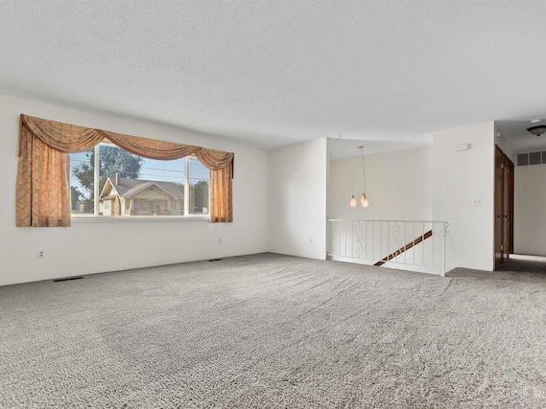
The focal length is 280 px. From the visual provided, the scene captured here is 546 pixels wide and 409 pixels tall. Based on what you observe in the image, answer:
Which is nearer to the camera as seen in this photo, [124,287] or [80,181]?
[124,287]

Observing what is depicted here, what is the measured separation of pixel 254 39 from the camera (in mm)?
2544

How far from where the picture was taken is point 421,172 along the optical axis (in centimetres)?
697

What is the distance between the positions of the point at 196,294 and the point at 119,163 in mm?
2901

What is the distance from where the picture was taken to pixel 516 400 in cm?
155

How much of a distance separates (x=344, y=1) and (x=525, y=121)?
185 inches

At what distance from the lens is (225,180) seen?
621cm

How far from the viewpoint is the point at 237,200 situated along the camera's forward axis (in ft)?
21.5

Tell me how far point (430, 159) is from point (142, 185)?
20.9ft

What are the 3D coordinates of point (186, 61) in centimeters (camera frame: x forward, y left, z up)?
(292, 91, 149)

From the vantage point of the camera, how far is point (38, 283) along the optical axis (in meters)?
3.81

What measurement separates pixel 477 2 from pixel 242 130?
156 inches

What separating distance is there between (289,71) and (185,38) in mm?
1151

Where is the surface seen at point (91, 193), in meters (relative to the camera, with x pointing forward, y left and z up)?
(4.53, 3.00, 0.17)

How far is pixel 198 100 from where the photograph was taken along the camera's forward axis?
3.95 meters

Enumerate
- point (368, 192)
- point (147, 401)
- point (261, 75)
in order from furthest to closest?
point (368, 192) → point (261, 75) → point (147, 401)

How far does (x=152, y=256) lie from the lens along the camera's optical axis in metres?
5.12

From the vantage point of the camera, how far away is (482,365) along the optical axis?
190cm

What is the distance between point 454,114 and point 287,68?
3.08 meters

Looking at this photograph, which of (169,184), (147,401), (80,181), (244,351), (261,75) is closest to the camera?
(147,401)

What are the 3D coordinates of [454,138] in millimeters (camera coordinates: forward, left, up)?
(5384, -3325, 1219)

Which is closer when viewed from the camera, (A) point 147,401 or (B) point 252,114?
(A) point 147,401

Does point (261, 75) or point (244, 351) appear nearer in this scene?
point (244, 351)
